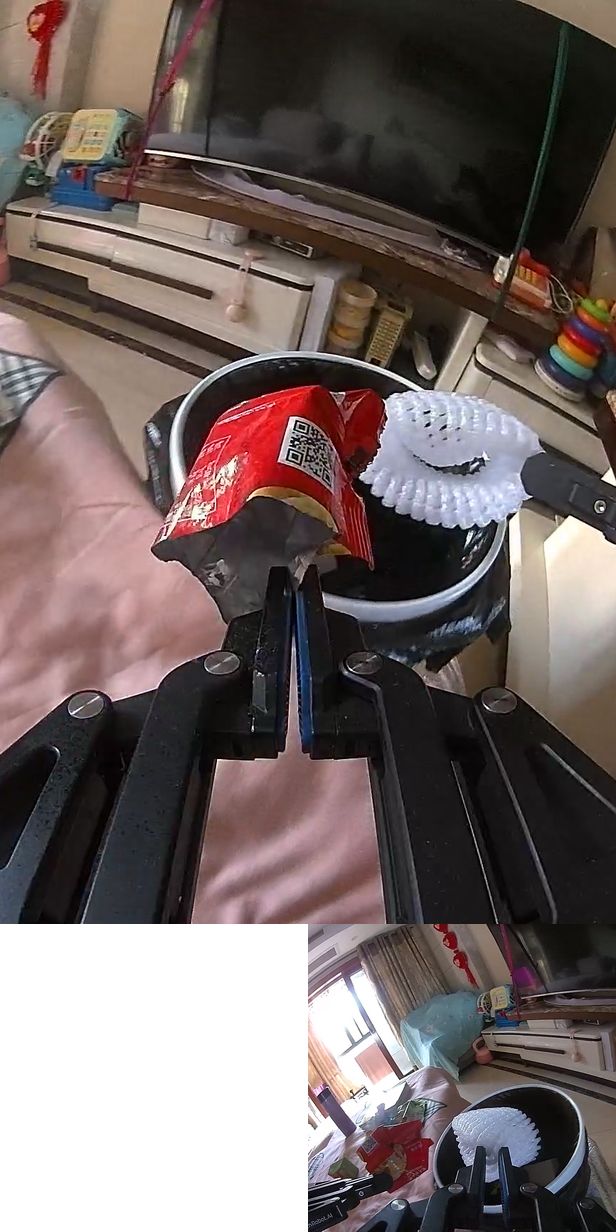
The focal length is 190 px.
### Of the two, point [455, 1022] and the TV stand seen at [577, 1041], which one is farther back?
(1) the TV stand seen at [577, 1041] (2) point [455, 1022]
2

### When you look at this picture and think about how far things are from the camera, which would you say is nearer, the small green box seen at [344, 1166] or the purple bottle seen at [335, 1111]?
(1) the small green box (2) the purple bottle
1

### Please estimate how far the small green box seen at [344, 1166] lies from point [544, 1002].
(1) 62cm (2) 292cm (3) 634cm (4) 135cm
4

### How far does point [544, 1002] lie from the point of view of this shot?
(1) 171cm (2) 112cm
2

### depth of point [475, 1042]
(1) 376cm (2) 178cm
2

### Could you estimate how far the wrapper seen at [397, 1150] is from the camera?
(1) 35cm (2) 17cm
2

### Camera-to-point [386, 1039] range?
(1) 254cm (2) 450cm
1

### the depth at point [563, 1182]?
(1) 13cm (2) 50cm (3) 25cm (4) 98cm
1

